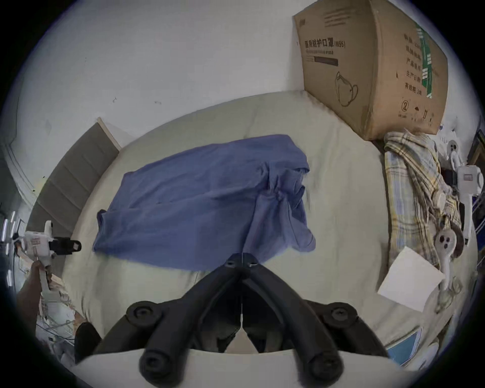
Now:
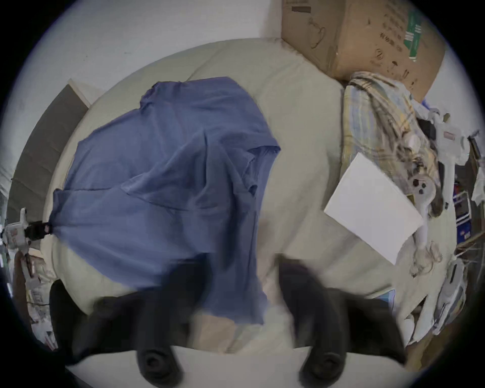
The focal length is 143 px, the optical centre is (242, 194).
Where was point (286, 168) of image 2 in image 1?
[352, 263]
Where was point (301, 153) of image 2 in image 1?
[362, 246]
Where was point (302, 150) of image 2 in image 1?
[363, 243]
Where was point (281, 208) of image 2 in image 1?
[350, 297]
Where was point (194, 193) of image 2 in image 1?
hidden
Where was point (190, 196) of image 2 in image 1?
hidden
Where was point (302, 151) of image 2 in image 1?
[363, 243]
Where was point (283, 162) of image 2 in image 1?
[350, 258]
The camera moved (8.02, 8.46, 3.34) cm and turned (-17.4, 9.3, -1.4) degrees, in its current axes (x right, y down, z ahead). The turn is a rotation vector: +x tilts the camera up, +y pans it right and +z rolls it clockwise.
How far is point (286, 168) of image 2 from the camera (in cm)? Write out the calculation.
Match in image 1: (352, 263)
Lens distortion: too large to triangulate
Depth by eye ≈ 17.3 cm
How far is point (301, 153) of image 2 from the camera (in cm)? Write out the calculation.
Match in image 1: (362, 246)
Lens distortion: too large to triangulate
Depth by eye ≈ 17.8 cm
